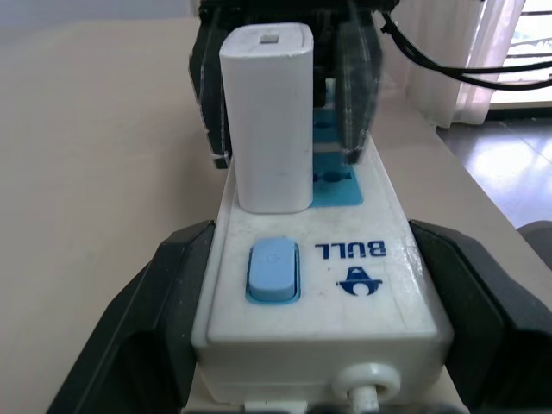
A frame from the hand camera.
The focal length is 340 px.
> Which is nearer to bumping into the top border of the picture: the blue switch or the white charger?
the white charger
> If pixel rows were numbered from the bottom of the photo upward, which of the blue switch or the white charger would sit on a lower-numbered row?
the blue switch
